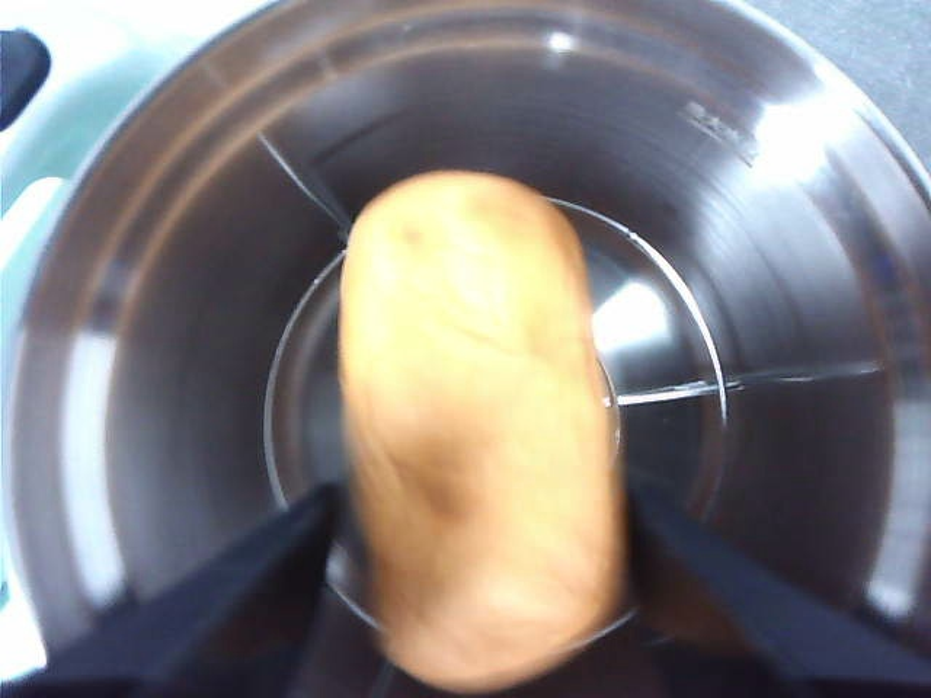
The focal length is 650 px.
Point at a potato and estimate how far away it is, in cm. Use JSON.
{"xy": [480, 428], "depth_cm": 10.3}
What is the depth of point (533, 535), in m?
0.102
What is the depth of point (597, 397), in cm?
10.7
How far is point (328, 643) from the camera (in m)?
0.144
